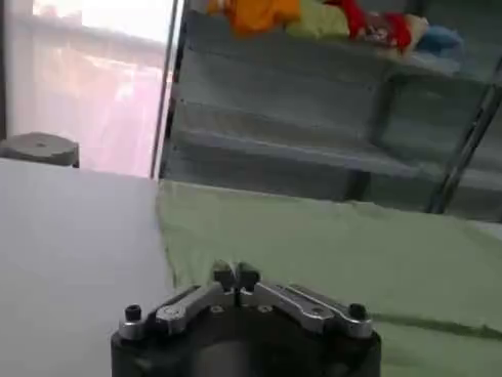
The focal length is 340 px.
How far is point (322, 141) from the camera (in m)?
1.262
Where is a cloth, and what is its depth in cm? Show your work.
Pixel: (252, 19)
Endpoints: (226, 17), (299, 17)
Apparent size = 299 - 226 = 73 px
Physical size: about 20.0 cm
Distance from the camera = focal length * physical size / apparent size = 340 * 20.0 / 73 = 93.2 cm
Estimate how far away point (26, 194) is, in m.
0.387
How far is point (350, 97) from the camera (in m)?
1.438
